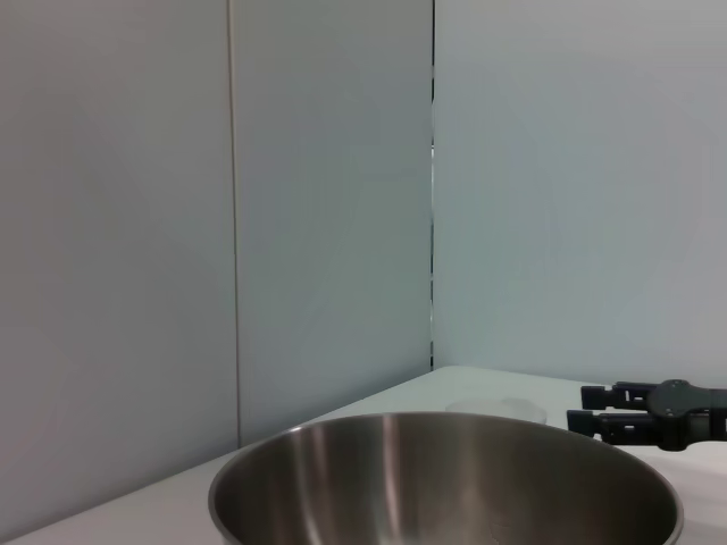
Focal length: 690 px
[request] Tell me how far into the scene pixel x=443, y=241 sits, measured from the camera. Use m. Number only.
[reply] 0.948
[request] how far apart pixel x=518, y=101 and pixel x=106, y=313
Use m. Number only.
[reply] 0.574
[request] Let me check the distance from pixel x=613, y=461 to pixel x=205, y=520. Use m. Number only.
[reply] 0.282
[request] Estimate, in the real 3D scene, the distance from pixel x=278, y=263 to pixel x=443, y=241. Use m. Number only.
[reply] 0.325
[request] Of pixel x=613, y=461 and pixel x=205, y=520, which one is farther from the camera?
[reply] pixel x=205, y=520
